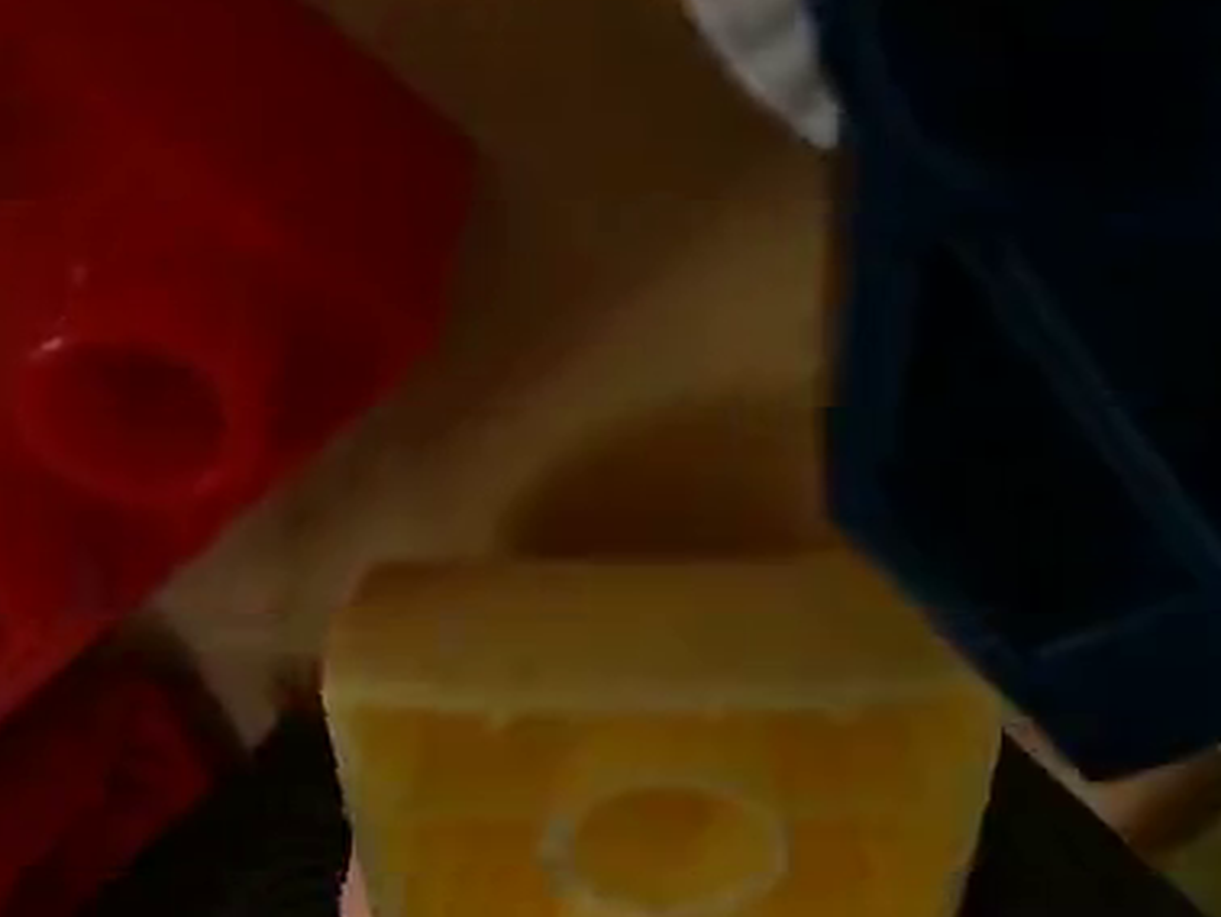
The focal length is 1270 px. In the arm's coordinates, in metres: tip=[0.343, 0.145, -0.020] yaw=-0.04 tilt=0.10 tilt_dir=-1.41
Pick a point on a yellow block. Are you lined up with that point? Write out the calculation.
Yellow block: at (670, 824)
Where the gripper would land: (622, 773)
Offset right in the image ≈ 0.002 m
Offset up in the image ≈ 0.019 m, after correcting for the viewing angle (in raw pixels, the point is below the landing spot)
Image right, in the arm's axes = (cos(yaw), sin(yaw)) = (cos(-0.04), sin(-0.04)) = (0.999, -0.040)
Image up, in the arm's axes = (-sin(yaw), cos(yaw)) = (0.040, 0.999)
Move = offset right · image right + offset up · image up = 0.002 · (0.999, -0.040) + 0.019 · (0.040, 0.999) = (0.003, 0.019) m
Target = tip + move = (0.343, 0.145) + (0.003, 0.019) = (0.346, 0.164) m
Length of the move = √(0.003² + 0.019²) = 0.019 m
Lined up (within 0.02 m)? 0.019 < 0.02, so yes
